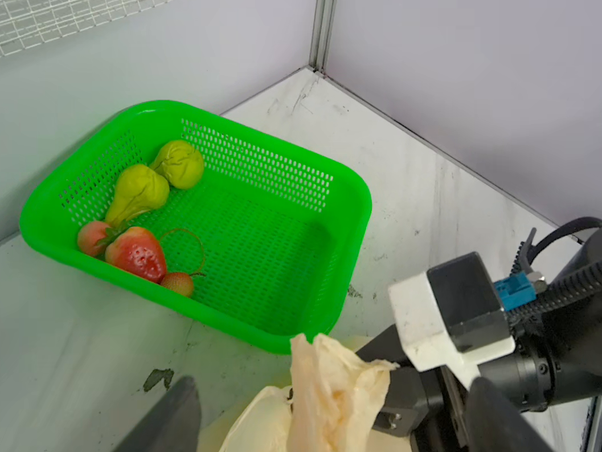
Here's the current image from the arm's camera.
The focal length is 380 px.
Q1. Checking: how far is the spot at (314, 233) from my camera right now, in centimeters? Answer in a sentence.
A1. From the lens, the spot at (314, 233) is about 60 cm away.

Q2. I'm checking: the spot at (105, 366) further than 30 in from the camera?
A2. nope

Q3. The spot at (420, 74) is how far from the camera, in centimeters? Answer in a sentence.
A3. From the viewpoint of this photo, the spot at (420, 74) is 73 cm away.

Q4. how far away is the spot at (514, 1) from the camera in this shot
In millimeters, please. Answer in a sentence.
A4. The estimated depth of the spot at (514, 1) from the camera is 553 mm.

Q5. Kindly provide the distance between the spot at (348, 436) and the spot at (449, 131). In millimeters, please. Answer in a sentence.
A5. The estimated distance from the spot at (449, 131) to the spot at (348, 436) is 679 mm.

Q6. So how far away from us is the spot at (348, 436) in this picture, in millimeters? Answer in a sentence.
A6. From where the picture was taken, the spot at (348, 436) is about 211 mm away.

